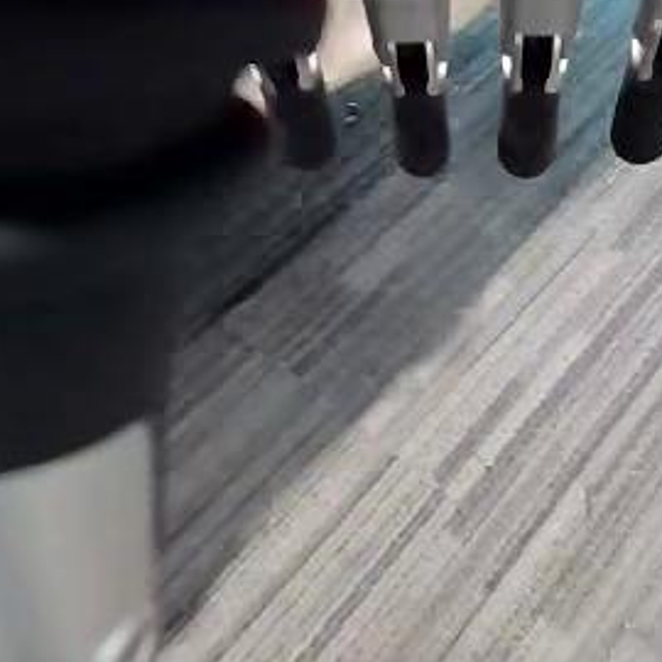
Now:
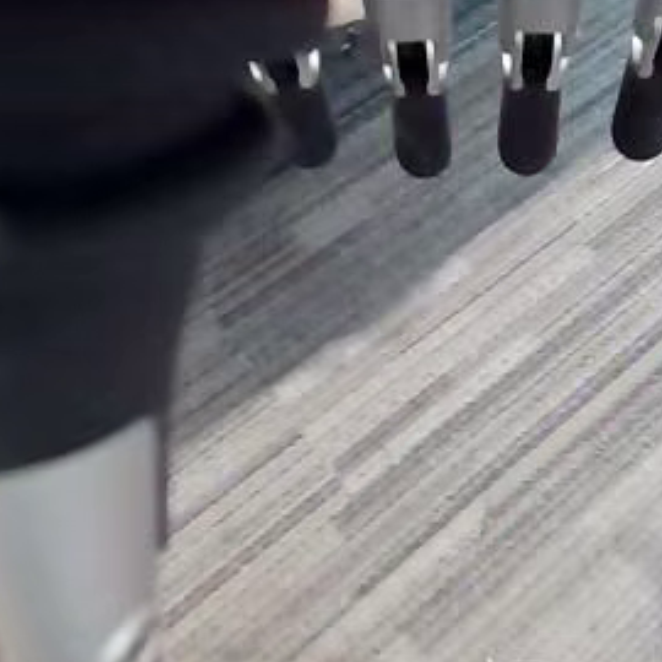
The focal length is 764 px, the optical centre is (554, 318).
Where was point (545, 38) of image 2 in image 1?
on the gripper
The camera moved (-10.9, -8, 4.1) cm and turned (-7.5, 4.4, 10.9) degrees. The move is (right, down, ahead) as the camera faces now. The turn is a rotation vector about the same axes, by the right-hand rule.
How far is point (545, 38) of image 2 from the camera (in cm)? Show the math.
Same point in image 1: it moves with the camera, so can't triangulate
Depth by eye: about 15.9 cm
